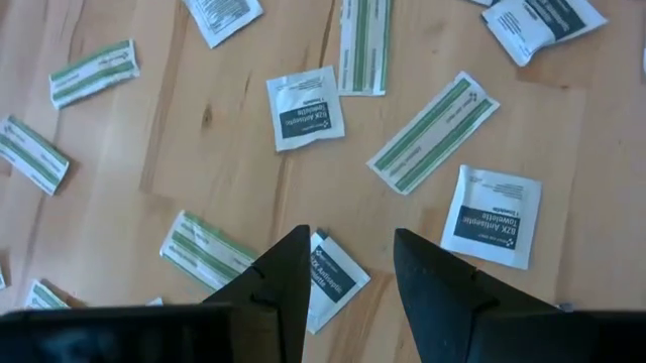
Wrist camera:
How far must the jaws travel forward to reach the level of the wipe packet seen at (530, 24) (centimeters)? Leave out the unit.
14.0
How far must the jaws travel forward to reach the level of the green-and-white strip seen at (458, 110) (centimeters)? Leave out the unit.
12.6
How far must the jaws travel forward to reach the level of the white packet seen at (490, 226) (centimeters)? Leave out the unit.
9.1
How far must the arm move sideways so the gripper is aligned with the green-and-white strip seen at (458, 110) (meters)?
right: 0.079
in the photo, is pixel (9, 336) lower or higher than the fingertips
lower
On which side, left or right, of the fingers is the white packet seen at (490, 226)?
right
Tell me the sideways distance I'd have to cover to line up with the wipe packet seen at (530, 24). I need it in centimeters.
right: 12.4
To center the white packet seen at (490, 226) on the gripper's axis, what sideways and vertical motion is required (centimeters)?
right: 9.5 / down: 4.1
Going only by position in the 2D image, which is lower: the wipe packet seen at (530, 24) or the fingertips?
the fingertips
